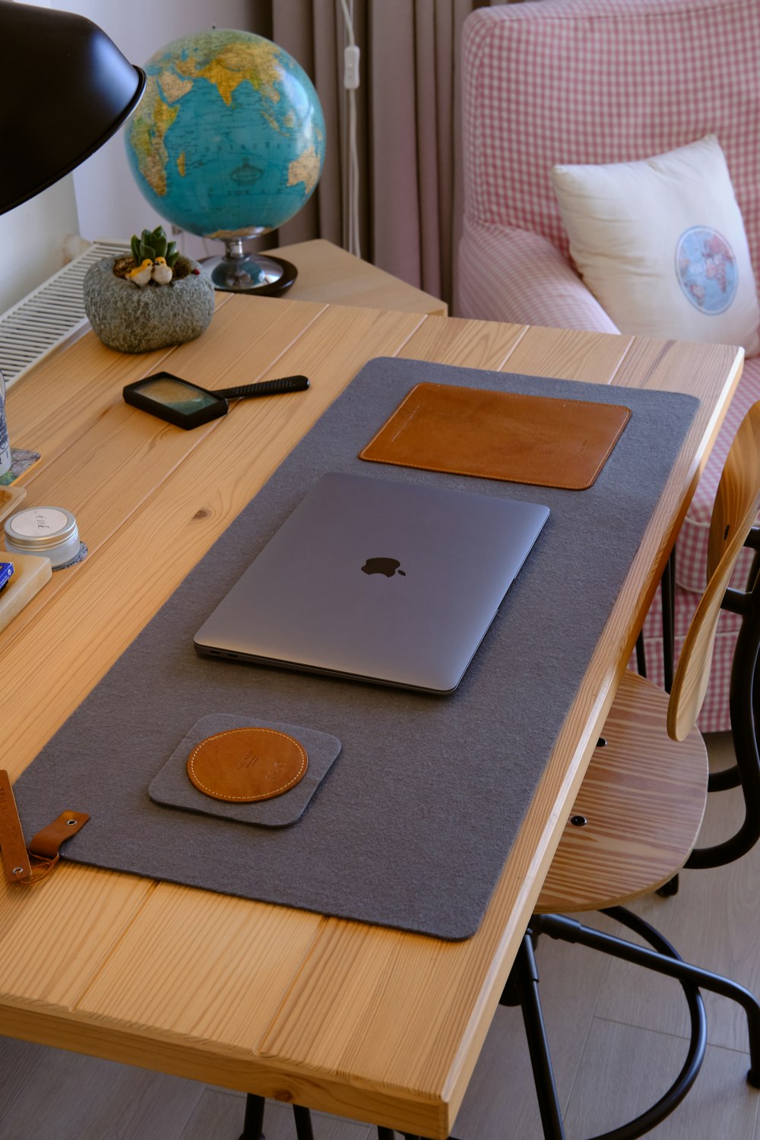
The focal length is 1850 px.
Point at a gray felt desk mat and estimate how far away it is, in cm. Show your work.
Position in the image: (393, 741)
Endpoints: (120, 869), (694, 408)
Apparent size = sqrt((694 - 120)^2 + (869 - 408)^2) = 736 px
True size ≈ 63.6 cm
Depth = focal length * true size / apparent size = 1850 * 63.6 / 736 = 159.9 cm
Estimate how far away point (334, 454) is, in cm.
195.8
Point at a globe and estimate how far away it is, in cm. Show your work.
Position in the image: (227, 138)
Endpoints: (213, 31), (245, 286)
Apparent size = sqrt((245 - 213)^2 + (286 - 31)^2) = 257 px
True size ≈ 34.4 cm
Depth = focal length * true size / apparent size = 1850 * 34.4 / 257 = 247.6 cm
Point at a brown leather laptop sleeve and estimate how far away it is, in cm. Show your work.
Position in the image: (500, 435)
Endpoints: (379, 431), (614, 440)
Apparent size = sqrt((614 - 379)^2 + (440 - 431)^2) = 235 px
True size ≈ 25.1 cm
Depth = focal length * true size / apparent size = 1850 * 25.1 / 235 = 197.6 cm
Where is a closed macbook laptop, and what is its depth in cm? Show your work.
Position in the image: (376, 581)
Endpoints: (195, 636), (540, 530)
Apparent size = sqrt((540 - 195)^2 + (636 - 530)^2) = 361 px
True size ≈ 34.0 cm
Depth = focal length * true size / apparent size = 1850 * 34.0 / 361 = 174.2 cm
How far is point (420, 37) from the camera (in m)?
3.292
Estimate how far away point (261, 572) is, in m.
1.761
